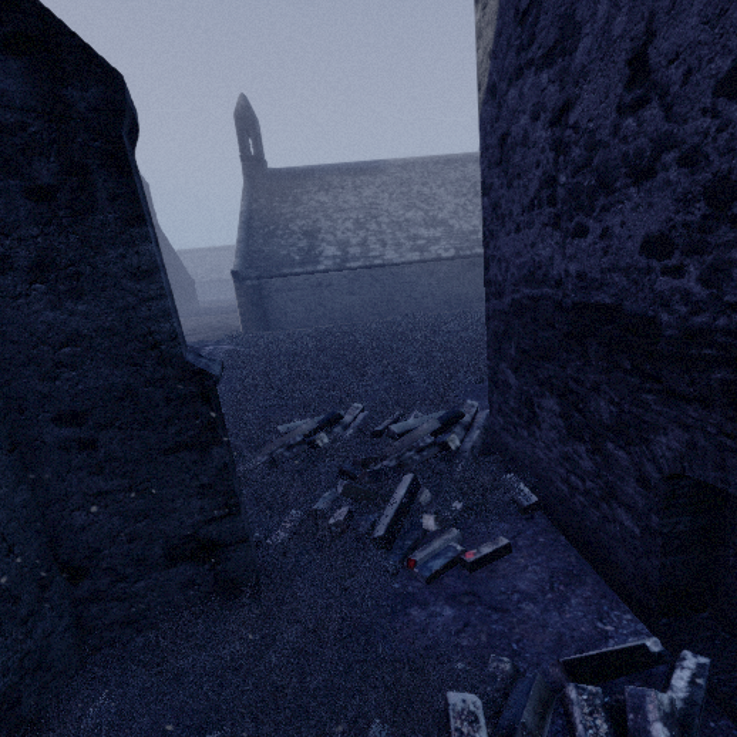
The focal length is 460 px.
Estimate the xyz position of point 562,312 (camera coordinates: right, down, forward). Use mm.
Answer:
(1715, -486, 3970)

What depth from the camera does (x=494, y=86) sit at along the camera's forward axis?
16.5 ft

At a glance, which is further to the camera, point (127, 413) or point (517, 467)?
point (517, 467)

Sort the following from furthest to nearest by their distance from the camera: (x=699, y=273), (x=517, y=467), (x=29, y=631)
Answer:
1. (x=517, y=467)
2. (x=29, y=631)
3. (x=699, y=273)

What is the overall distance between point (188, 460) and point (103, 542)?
81 cm

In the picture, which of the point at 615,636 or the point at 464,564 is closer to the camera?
the point at 615,636

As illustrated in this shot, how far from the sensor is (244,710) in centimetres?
280

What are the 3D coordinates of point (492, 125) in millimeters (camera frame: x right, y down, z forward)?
(1399, -2686, 5196)

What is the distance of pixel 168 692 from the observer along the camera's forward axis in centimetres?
302

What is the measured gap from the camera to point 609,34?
2.99m

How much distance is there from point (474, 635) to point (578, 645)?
77 centimetres

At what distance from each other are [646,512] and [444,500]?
221cm

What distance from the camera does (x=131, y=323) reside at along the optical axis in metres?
3.09

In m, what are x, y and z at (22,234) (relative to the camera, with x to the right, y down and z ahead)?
(-2.02, -0.78, 2.82)

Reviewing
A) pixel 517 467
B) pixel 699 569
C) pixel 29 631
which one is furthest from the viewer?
pixel 517 467

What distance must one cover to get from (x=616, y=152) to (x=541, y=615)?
137 inches

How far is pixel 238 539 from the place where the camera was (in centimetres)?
361

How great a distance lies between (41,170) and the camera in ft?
9.22

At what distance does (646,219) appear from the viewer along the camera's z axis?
2804 millimetres

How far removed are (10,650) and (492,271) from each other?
18.1 feet

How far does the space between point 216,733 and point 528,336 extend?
13.8 ft

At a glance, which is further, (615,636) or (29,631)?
(615,636)

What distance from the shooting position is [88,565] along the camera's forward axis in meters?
3.26
